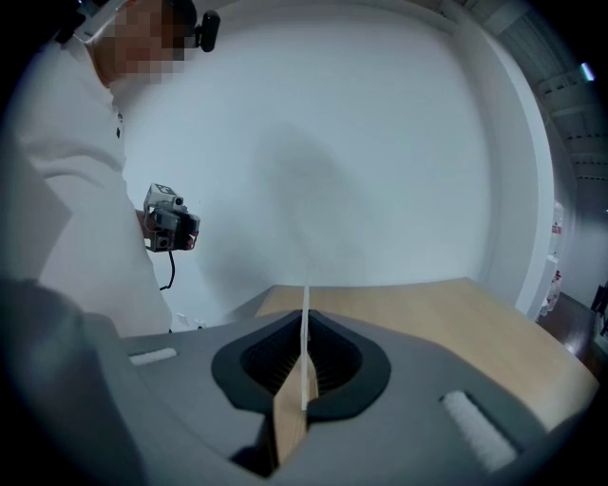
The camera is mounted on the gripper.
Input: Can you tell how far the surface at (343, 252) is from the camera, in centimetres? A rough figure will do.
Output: Approximately 52 cm.
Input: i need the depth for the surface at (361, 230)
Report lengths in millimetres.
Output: It's 498 mm away.
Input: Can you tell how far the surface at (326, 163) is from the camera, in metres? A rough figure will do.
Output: Roughly 0.46 m.
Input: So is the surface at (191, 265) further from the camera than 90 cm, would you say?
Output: no
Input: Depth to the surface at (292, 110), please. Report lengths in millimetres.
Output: Estimated at 421 mm.
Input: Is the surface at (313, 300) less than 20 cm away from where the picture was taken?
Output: no
